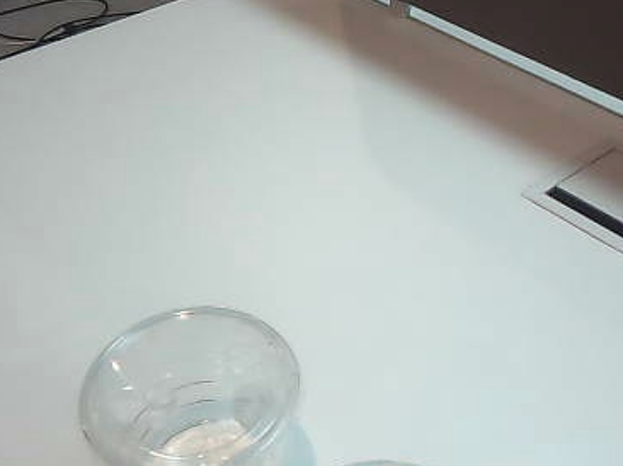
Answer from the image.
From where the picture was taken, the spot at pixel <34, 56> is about 84.6 cm away.
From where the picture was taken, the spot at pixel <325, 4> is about 92.0 cm away.
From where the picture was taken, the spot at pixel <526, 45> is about 75.3 cm away.
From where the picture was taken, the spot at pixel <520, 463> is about 43.9 cm away.
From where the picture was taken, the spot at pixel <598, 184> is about 63.6 cm away.
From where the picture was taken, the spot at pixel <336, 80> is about 78.5 cm away.
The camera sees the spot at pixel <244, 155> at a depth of 69.0 cm.
